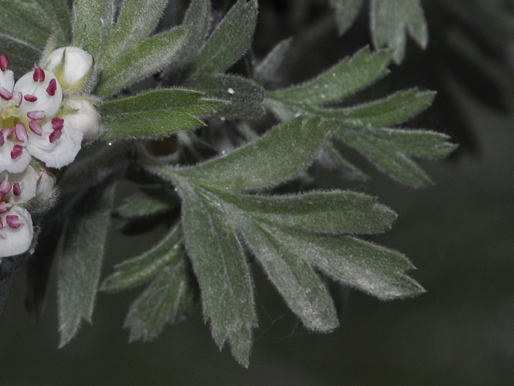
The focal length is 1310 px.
In this picture, how far from the camera is the green leaf near (220, 272)?
13.0 cm, roughly.

The white flower near (6, 115) — depth?
12.0 cm from the camera.

Guess how far the fuzzy leaf near (83, 259) is from the lens.
14.1 cm, roughly.

